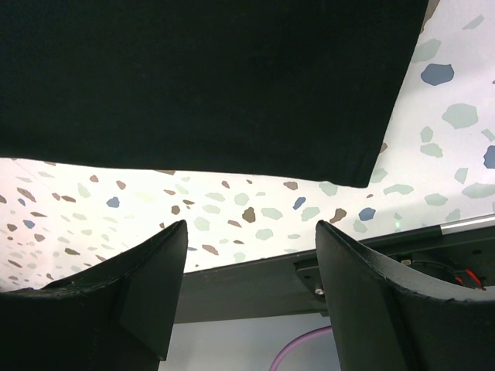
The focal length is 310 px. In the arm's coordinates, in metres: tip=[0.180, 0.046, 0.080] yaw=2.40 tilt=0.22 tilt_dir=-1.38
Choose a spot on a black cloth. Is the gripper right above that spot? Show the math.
Black cloth: at (281, 88)
Where the gripper would land: (271, 143)
Error right in the image ≈ 0.005 m
Error up in the image ≈ 0.039 m
Image right, in the arm's axes = (cos(yaw), sin(yaw)) = (cos(2.40), sin(2.40)) = (-0.737, 0.675)
Image up, in the arm's axes = (-sin(yaw), cos(yaw)) = (-0.675, -0.737)
Move = error right * image right + error up * image up = 0.005 * (-0.737, 0.675) + 0.039 * (-0.675, -0.737) = (-0.030, -0.025) m
Target = tip + move = (0.180, 0.046) + (-0.030, -0.025) = (0.150, 0.021) m
Distance to move = sqrt((-0.030)^2 + (-0.025)^2) = 0.039 m
Lined up (within 0.02 m)? 0.039 >= 0.02, so no
